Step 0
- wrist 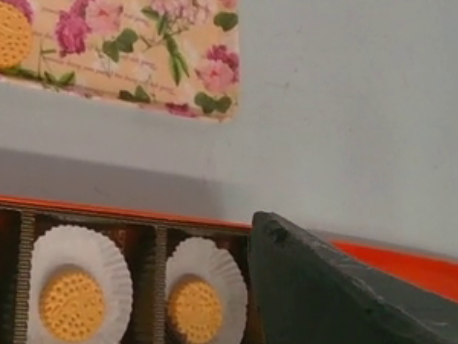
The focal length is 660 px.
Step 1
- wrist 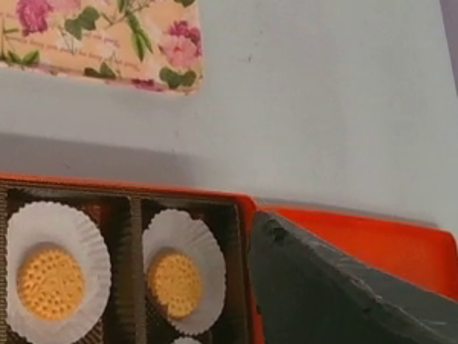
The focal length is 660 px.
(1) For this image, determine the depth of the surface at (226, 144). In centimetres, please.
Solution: 59.7 cm.
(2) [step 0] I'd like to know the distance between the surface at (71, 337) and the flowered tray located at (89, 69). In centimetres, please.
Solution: 19.7 cm.
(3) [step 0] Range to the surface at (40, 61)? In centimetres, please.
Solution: 46.2 cm.
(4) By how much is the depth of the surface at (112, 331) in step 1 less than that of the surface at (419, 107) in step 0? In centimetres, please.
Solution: 32.4 cm.
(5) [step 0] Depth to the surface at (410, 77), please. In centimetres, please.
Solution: 77.7 cm.
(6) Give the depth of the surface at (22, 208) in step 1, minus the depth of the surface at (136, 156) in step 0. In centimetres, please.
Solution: -9.4 cm.
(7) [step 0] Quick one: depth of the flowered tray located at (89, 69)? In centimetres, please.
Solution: 49.0 cm.
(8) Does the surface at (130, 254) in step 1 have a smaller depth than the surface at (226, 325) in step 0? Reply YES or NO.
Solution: YES.
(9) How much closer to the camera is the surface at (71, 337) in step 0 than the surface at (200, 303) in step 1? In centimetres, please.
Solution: 8.1 cm.
